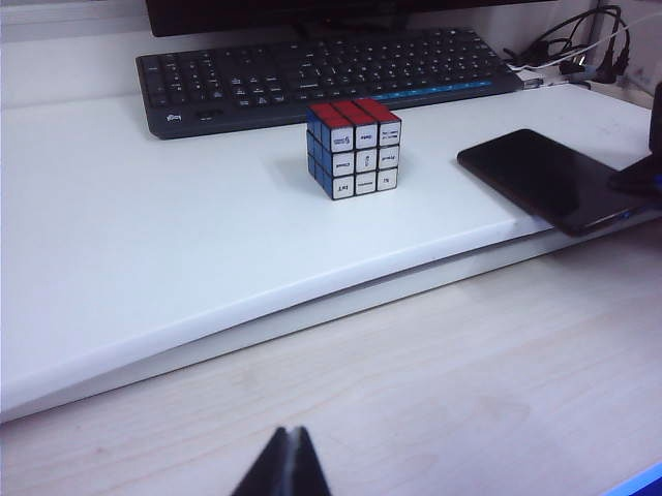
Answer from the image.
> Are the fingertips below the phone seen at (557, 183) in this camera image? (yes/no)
yes
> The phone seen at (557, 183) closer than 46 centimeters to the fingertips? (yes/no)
yes
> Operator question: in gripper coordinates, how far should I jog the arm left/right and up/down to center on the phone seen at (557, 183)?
right 16.9 centimeters; down 4.8 centimeters
